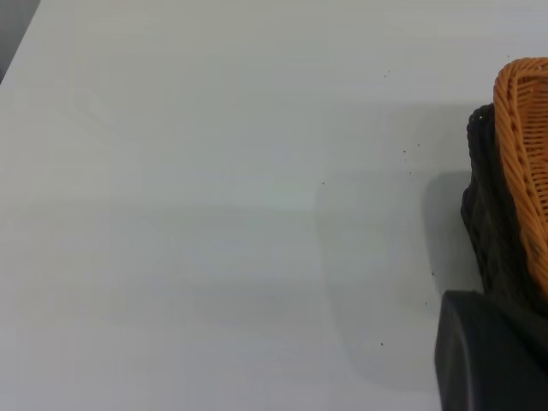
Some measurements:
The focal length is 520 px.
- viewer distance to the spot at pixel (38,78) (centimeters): 55.8
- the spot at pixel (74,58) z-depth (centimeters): 57.6
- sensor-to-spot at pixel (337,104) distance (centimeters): 56.0
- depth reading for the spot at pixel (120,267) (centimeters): 44.4
